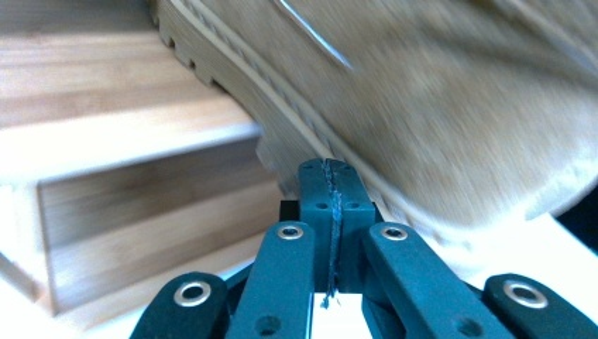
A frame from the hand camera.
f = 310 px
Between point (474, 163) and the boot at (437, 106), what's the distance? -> 0.024 meters
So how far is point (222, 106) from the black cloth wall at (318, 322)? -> not in view
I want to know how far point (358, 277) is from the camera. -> 0.084 meters
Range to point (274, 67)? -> 0.128 meters
